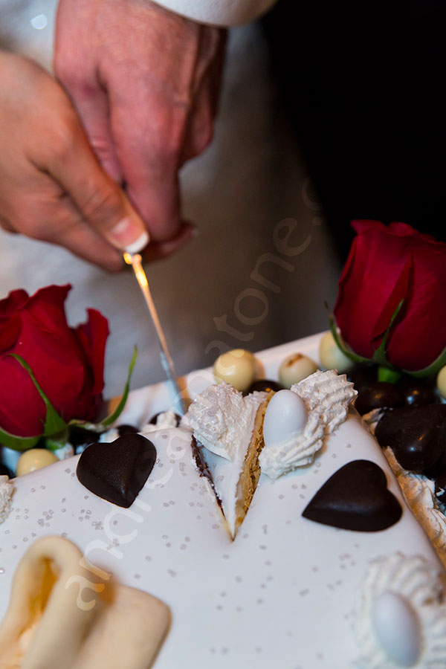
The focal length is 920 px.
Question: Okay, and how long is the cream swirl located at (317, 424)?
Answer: 2.0 inches.

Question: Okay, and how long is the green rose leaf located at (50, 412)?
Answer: 1.7 inches.

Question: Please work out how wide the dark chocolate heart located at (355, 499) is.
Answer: 1.2 inches.

